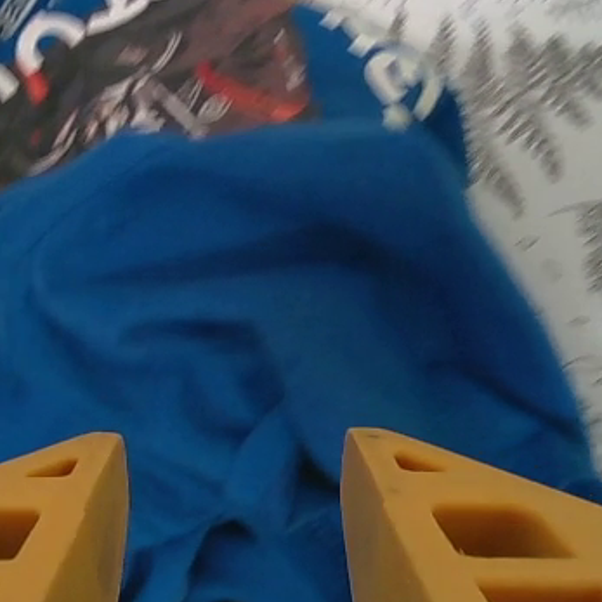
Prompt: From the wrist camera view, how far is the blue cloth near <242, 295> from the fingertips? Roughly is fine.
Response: The distance separating the blue cloth near <242, 295> from the fingertips is 4 inches.

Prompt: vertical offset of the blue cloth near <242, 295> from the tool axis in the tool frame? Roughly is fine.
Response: The up/down offset of the blue cloth near <242, 295> from the tool axis, in the gripper's own frame, is 1 inch down.

